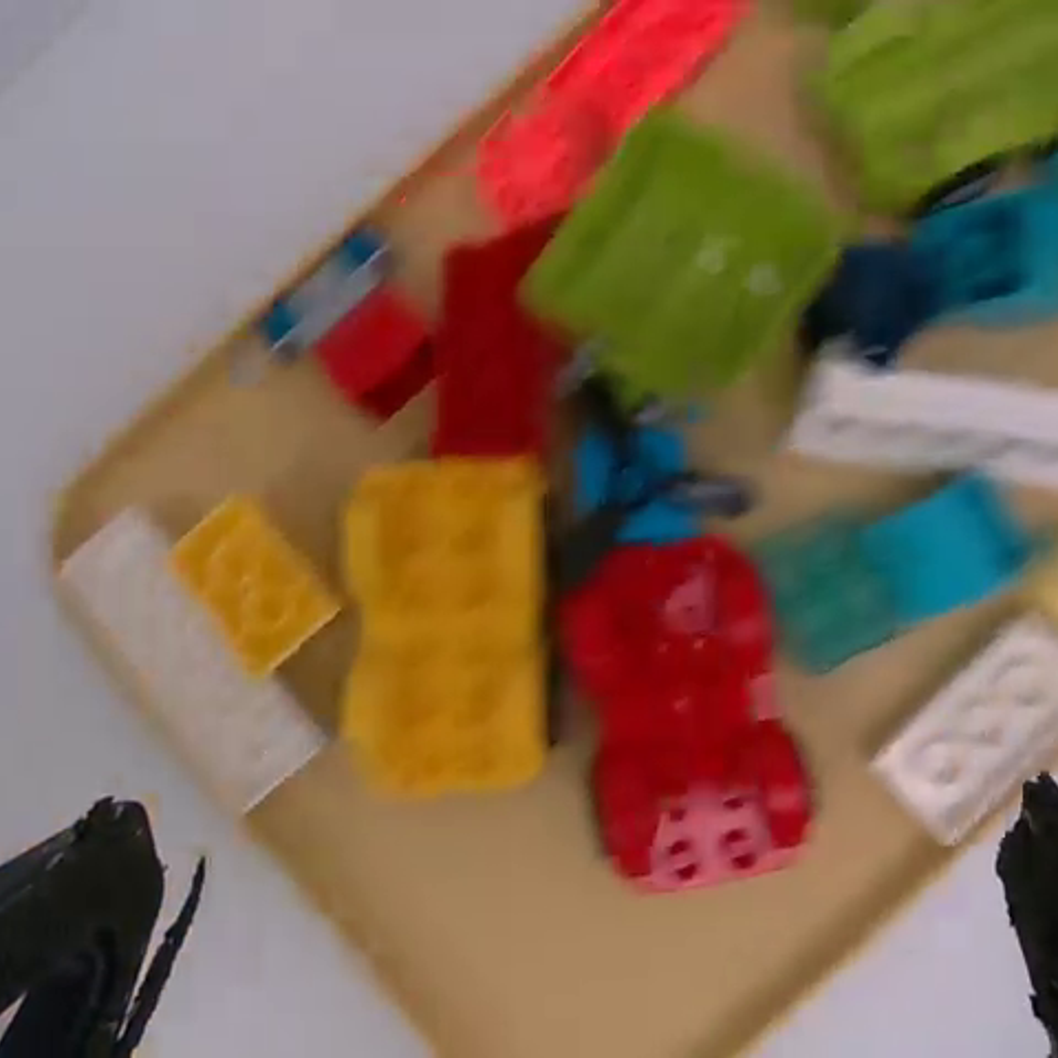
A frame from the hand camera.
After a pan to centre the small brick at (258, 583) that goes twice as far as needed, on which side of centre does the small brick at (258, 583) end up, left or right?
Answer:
right
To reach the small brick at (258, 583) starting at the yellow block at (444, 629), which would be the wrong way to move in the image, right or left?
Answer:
right
